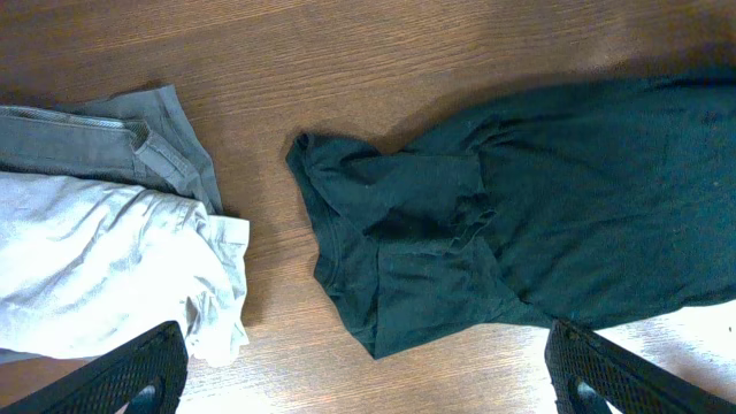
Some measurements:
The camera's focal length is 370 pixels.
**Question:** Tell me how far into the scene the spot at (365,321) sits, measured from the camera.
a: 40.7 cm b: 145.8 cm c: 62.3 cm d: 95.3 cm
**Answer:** a

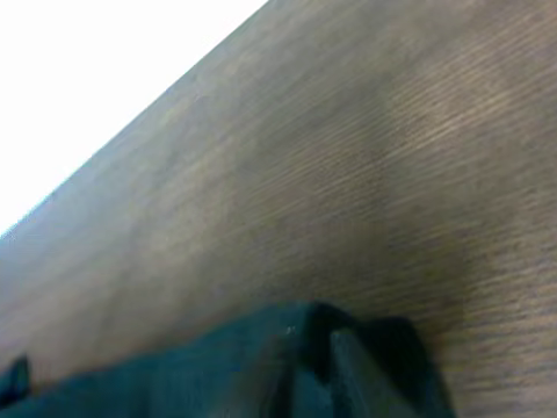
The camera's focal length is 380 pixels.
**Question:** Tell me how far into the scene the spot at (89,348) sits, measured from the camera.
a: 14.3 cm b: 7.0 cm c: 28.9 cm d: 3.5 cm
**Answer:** c

